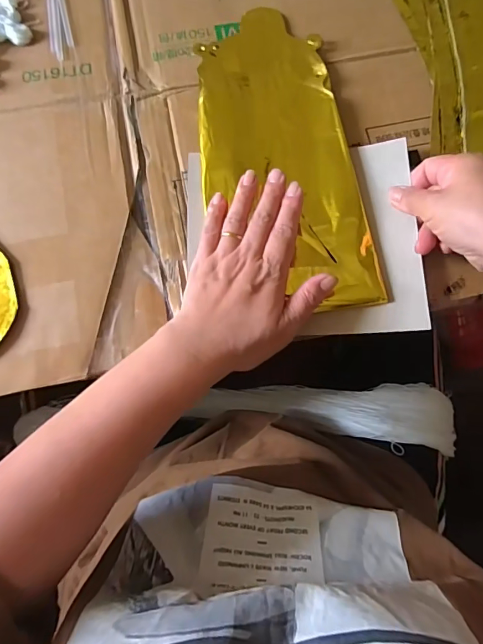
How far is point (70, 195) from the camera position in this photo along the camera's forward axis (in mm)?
366

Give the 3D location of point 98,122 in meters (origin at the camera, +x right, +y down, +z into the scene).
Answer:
(-0.131, -0.184, 0.379)

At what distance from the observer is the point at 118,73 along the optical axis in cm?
38.8

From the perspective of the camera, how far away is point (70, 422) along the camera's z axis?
0.280 m

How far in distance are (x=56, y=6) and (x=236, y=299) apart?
0.364 metres

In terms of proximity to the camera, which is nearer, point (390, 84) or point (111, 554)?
point (111, 554)

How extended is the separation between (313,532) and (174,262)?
23.9 centimetres

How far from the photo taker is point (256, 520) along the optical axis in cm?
36.1

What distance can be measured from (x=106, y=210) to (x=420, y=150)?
0.287m

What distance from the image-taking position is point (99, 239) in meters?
0.361

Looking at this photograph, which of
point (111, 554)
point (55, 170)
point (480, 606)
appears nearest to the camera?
point (480, 606)

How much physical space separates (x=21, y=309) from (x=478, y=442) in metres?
0.671

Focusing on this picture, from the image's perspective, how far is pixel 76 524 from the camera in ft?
0.876

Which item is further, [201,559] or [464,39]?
[464,39]

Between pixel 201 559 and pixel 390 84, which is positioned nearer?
pixel 201 559

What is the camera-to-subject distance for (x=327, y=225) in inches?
13.76

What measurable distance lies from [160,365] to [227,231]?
11.8 centimetres

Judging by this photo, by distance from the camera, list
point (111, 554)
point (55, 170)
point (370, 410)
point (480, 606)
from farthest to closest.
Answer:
point (370, 410) > point (55, 170) > point (111, 554) > point (480, 606)

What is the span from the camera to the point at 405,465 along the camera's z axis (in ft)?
1.609

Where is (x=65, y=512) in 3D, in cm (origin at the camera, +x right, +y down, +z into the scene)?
(-9.7, 10.3, 25.9)

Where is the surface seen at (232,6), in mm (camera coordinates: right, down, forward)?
(-9, -320, 399)

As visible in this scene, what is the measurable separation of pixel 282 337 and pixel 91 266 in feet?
0.553

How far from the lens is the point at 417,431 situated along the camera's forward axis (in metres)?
0.516
